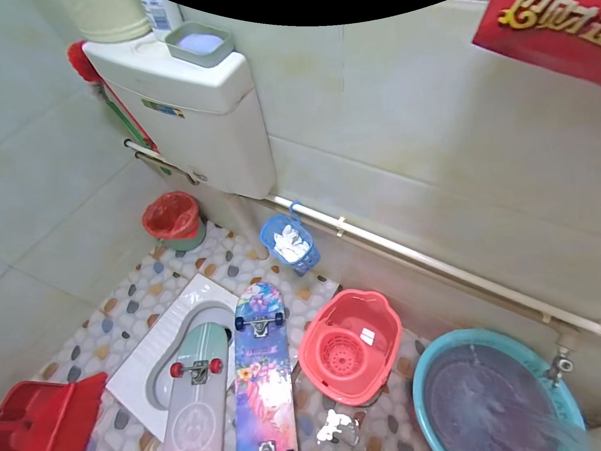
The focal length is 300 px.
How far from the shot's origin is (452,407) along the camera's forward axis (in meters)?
0.869

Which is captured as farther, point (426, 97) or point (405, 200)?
point (405, 200)

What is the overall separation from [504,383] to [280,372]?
0.709 m

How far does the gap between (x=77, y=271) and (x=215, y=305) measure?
58.9 centimetres

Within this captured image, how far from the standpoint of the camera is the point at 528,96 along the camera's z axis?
17.24 inches

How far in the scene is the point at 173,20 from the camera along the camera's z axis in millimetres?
534

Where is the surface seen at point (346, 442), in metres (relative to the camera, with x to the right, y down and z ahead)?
(0.167, 0.784, 1.075)

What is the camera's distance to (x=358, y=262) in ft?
3.737

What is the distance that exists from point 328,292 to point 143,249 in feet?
2.964

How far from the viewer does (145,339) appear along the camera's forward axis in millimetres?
1219

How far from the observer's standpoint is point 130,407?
1089mm

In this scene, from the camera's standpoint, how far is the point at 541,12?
200 mm

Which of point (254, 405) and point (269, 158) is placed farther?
point (254, 405)

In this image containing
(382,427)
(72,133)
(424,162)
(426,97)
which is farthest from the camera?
(382,427)

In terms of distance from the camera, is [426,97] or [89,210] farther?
[89,210]

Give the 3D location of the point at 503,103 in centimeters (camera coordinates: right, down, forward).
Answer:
(30.9, -18.5, 45.1)

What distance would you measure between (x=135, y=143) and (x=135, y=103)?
1.759 feet

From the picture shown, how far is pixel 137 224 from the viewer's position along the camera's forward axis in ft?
4.476

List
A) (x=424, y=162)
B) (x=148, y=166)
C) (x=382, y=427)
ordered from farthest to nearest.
(x=148, y=166) > (x=382, y=427) > (x=424, y=162)

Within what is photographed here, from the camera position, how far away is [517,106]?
17.76 inches

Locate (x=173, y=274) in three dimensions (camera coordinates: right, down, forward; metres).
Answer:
(-0.572, 0.220, 1.340)

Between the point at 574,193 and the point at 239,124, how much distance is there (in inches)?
24.39

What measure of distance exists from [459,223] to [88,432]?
1.355m
